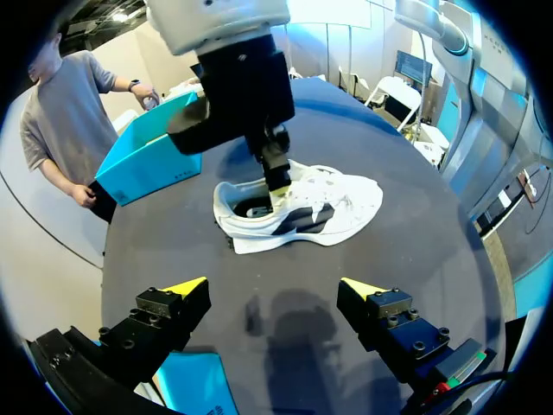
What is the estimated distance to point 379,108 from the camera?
2.090m

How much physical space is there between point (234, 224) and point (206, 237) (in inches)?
4.55

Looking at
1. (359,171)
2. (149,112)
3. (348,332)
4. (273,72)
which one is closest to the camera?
(273,72)

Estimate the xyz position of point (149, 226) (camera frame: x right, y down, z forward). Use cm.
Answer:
(-30.6, 3.7, 36.7)

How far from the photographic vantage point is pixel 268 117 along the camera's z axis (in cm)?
13.3

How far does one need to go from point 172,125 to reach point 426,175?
1.814 ft

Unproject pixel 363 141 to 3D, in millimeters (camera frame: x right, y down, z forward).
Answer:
(252, -200, 452)

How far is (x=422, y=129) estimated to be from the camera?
5.076ft

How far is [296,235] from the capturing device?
300 millimetres

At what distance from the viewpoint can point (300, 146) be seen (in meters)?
0.456

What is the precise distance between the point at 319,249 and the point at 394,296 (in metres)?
0.243

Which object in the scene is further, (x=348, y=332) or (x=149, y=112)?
(x=149, y=112)

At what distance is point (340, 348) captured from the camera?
0.661 feet

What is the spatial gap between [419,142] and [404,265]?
5.767ft

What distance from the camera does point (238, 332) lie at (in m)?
0.233

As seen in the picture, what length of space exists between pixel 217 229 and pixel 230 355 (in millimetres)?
233

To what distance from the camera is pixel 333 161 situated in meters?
0.413

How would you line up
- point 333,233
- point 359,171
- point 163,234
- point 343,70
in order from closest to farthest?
1. point 333,233
2. point 163,234
3. point 359,171
4. point 343,70

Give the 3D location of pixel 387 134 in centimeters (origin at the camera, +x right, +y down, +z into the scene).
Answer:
(36.1, -24.7, 46.8)

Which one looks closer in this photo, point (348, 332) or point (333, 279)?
point (348, 332)

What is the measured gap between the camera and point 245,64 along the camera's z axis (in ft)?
0.302

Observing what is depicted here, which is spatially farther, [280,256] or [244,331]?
[280,256]

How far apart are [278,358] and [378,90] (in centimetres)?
171.8
